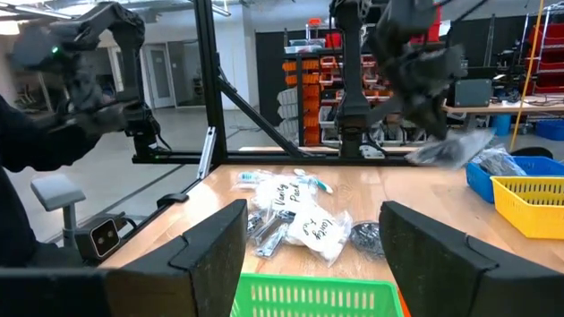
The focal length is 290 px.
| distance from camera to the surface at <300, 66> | 228.9cm. |
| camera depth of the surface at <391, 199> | 54.0cm. |
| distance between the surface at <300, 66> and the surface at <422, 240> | 233.8cm. |
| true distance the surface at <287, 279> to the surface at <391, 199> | 34.5cm. |
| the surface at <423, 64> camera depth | 41.6cm. |
